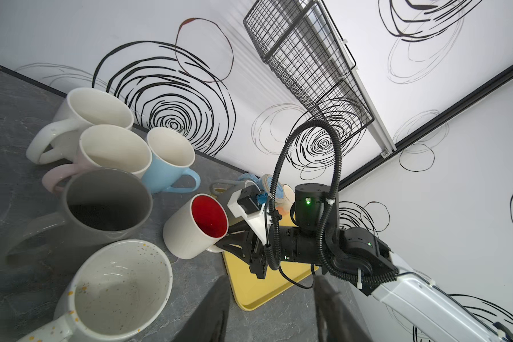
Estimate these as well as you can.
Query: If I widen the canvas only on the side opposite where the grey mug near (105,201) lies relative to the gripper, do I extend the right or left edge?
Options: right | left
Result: right
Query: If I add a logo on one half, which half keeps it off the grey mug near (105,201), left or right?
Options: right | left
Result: right
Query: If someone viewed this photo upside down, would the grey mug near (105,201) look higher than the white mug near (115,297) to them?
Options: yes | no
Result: no
